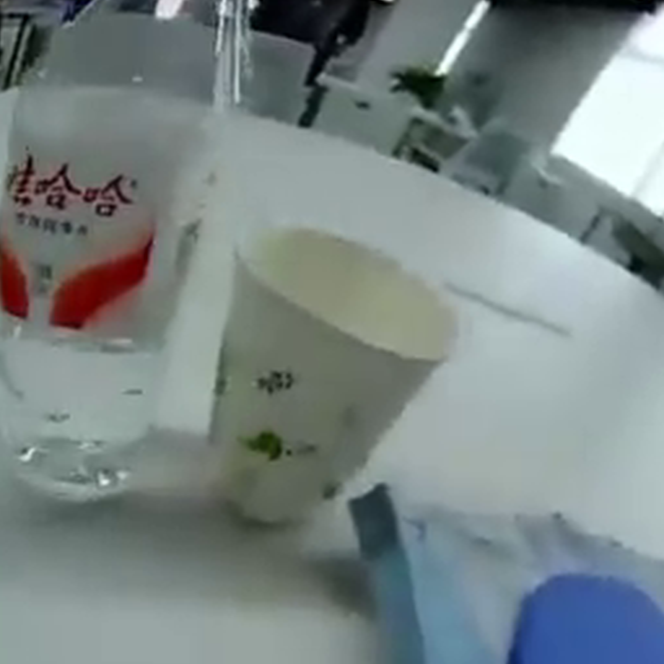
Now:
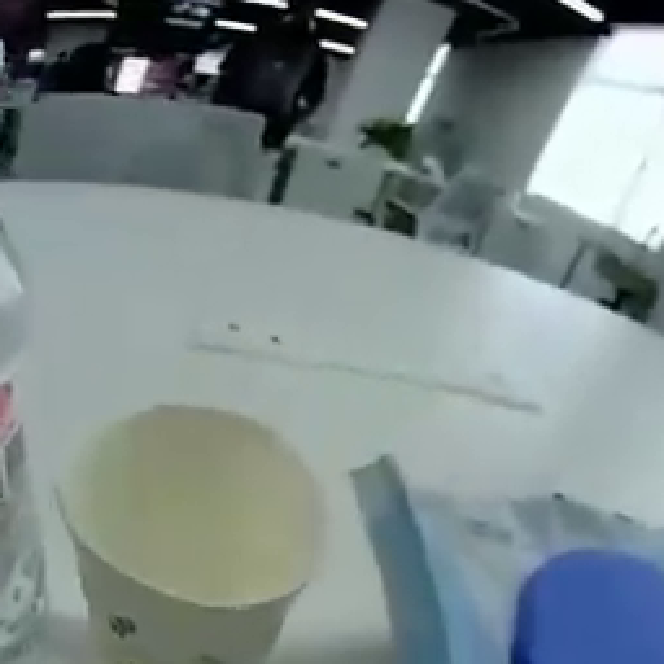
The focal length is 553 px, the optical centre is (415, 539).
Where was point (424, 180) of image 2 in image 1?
[450, 130]
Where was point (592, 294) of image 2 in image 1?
[610, 254]
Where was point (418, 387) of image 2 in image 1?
[461, 298]
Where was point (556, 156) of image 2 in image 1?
[584, 122]
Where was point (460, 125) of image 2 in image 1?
[492, 81]
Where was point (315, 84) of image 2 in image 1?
[355, 23]
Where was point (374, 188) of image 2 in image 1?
[399, 132]
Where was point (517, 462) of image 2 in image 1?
[547, 372]
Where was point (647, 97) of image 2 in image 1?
out of view
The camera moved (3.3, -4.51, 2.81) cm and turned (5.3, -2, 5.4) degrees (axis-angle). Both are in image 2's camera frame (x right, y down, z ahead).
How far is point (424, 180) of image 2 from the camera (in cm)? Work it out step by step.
Match in image 1: (450, 130)
Lens distortion: too large to triangulate
Depth by eye ≈ 267.0 cm
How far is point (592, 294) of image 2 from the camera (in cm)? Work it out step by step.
Match in image 1: (610, 254)
Lens distortion: too large to triangulate
Depth by eye ≈ 274.2 cm
